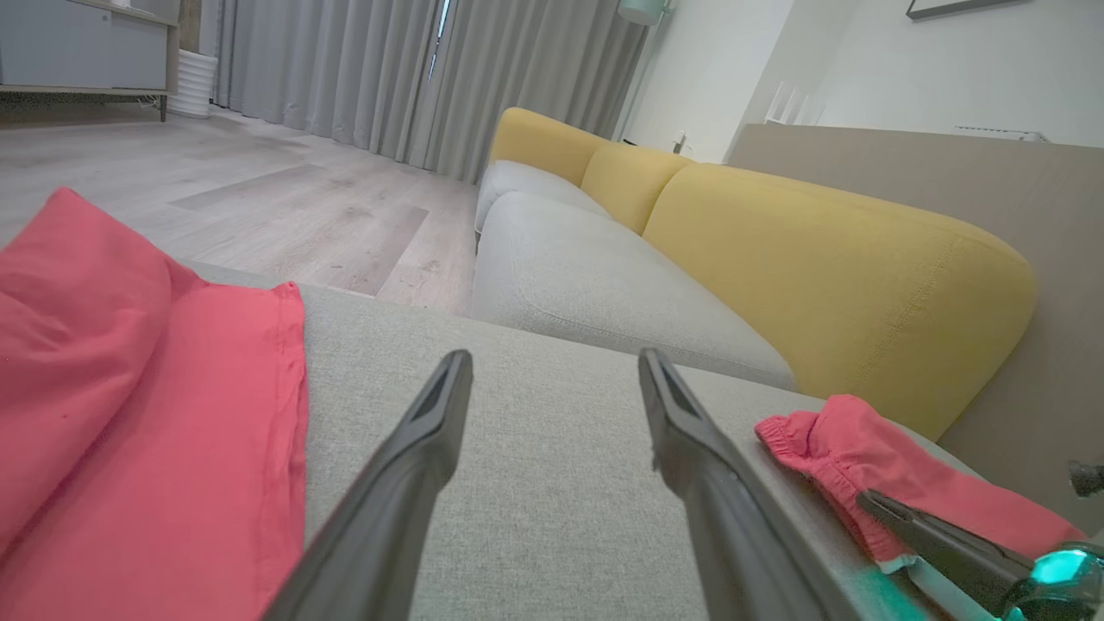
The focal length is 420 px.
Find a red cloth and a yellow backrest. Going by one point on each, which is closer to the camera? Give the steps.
Red cloth: at (109, 553), depth: about 14.0 cm
Yellow backrest: at (883, 291), depth: about 70.7 cm
Depths: 14.0 < 70.7
Closer to the camera: red cloth
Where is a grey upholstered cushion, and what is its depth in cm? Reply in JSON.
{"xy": [576, 283], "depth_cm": 71.8}
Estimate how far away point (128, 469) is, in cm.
17.0
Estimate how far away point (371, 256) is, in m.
1.447
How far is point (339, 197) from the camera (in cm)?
194.0
